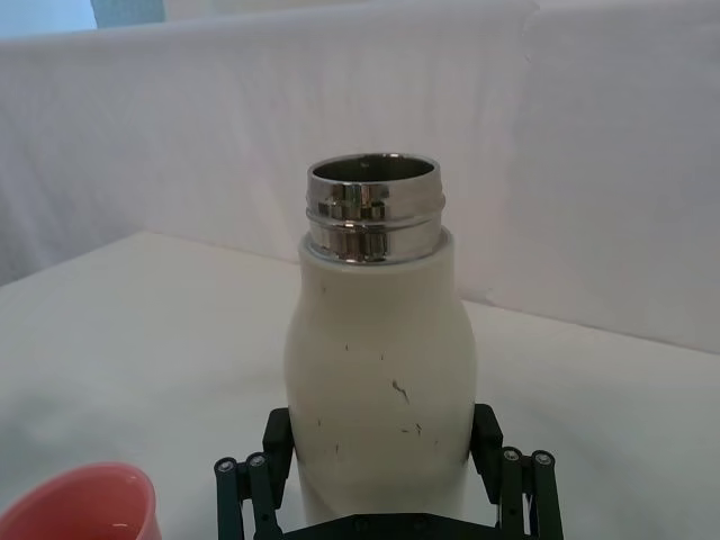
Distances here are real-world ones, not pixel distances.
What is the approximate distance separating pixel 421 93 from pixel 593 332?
0.292 metres

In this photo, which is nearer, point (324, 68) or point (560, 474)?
point (560, 474)

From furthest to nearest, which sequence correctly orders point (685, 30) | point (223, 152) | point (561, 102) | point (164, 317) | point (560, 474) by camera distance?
1. point (223, 152)
2. point (164, 317)
3. point (561, 102)
4. point (685, 30)
5. point (560, 474)

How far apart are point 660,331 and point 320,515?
396 mm

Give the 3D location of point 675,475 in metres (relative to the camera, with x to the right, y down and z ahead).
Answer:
(0.207, 0.131, 0.291)

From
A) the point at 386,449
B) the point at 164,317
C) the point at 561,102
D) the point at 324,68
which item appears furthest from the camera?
the point at 164,317

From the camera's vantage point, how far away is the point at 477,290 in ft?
1.619

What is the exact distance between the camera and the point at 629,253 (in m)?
0.398

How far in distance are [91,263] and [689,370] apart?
765 mm

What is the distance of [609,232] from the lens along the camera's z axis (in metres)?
0.399

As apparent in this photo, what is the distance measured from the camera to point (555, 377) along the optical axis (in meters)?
0.386

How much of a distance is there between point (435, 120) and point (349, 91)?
0.100m

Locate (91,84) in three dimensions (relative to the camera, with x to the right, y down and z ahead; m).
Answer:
(-0.408, -0.289, 0.659)

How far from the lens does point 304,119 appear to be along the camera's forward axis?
0.505m

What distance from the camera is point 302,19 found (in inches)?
18.15

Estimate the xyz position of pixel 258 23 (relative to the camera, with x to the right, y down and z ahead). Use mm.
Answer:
(-116, -281, 486)

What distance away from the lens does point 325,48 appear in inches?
17.99

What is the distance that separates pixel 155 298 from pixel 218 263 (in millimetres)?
113

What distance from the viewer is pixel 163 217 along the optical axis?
71.4 cm

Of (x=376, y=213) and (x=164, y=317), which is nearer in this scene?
(x=376, y=213)

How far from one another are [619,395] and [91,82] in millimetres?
787

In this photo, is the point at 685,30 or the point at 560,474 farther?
the point at 685,30

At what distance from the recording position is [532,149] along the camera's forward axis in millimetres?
401
